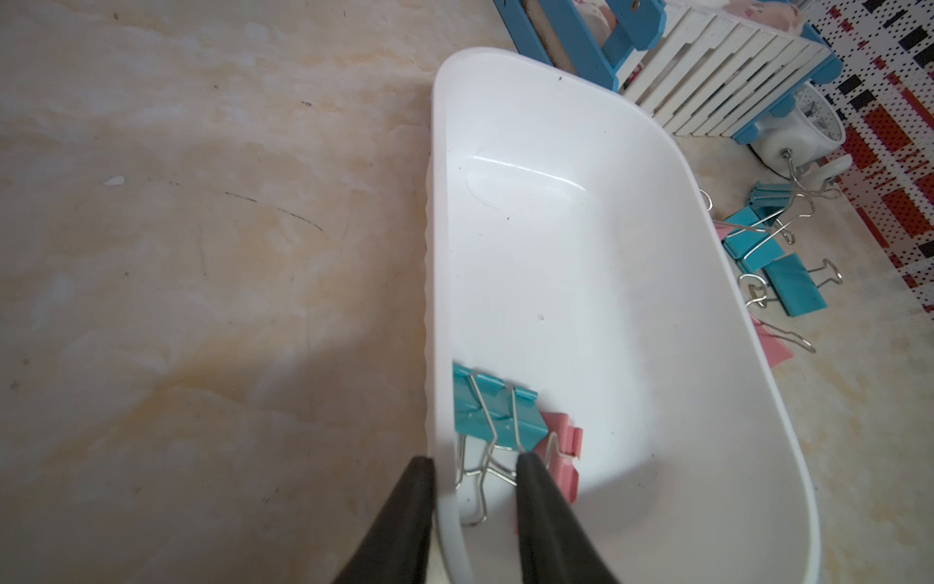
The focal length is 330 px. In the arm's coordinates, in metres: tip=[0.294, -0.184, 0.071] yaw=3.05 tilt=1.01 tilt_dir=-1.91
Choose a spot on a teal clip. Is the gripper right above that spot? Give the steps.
Teal clip: at (484, 409)
Going straight down, the gripper lands at: (421, 474)
Error right in the picture ≈ 0.024 m
Error up in the picture ≈ 0.024 m
Picture right, in the arm's axes = (cos(yaw), sin(yaw)) = (cos(3.05), sin(3.05)) = (-0.996, 0.091)
Picture up, in the arm's axes = (-sin(yaw), cos(yaw)) = (-0.091, -0.996)
Move = error right × picture right + error up × picture up = 0.024 × (-0.996, 0.091) + 0.024 × (-0.091, -0.996) = (-0.026, -0.022) m
New position = tip + move = (0.294, -0.184) + (-0.026, -0.022) = (0.268, -0.206) m
Distance to move = √((-0.026)² + (-0.022)²) = 0.034 m
Lined up (within 0.02 m)? 0.034 ≥ 0.02, so no
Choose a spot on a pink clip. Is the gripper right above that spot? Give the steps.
Pink clip: at (564, 447)
Going straight down, the gripper lands at: (421, 474)
Error right in the picture ≈ 0.065 m
Error up in the picture ≈ 0.011 m
Picture right, in the arm's axes = (cos(yaw), sin(yaw)) = (cos(3.05), sin(3.05)) = (-0.996, 0.091)
Picture up, in the arm's axes = (-sin(yaw), cos(yaw)) = (-0.091, -0.996)
Move = error right × picture right + error up × picture up = 0.065 × (-0.996, 0.091) + 0.011 × (-0.091, -0.996) = (-0.066, -0.005) m
New position = tip + move = (0.294, -0.184) + (-0.066, -0.005) = (0.228, -0.189) m
Distance to move = √((-0.066)² + (-0.005)²) = 0.066 m
Lined up (within 0.02 m)? 0.066 ≥ 0.02, so no
